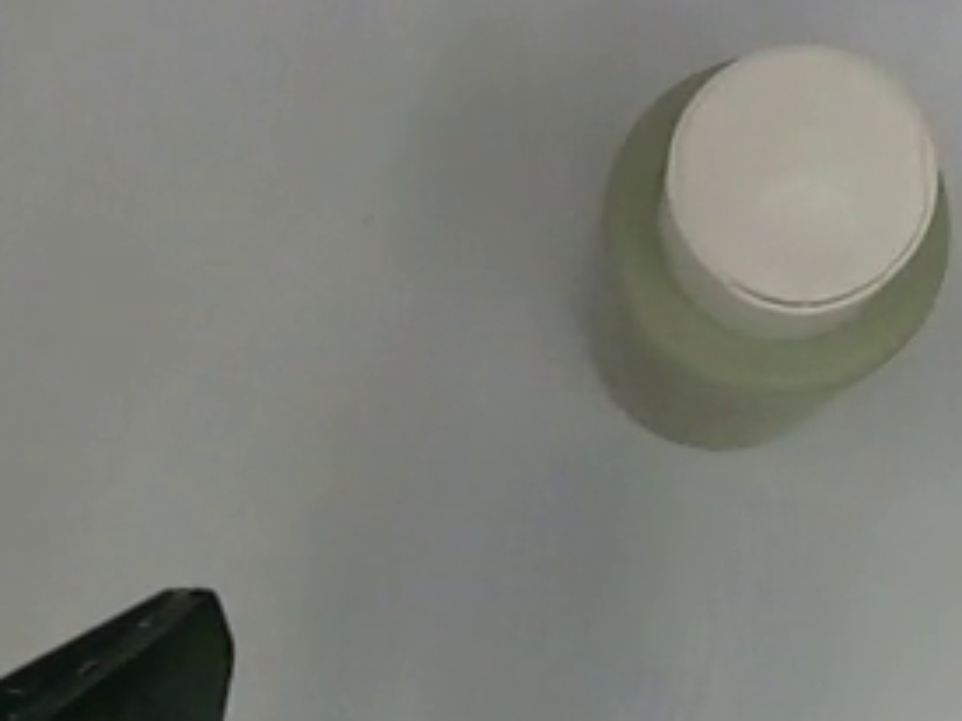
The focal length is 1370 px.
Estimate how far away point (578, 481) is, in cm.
38.5
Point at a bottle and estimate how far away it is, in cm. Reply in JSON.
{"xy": [774, 232], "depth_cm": 23.6}
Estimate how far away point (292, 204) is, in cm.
39.2
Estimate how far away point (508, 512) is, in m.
0.38
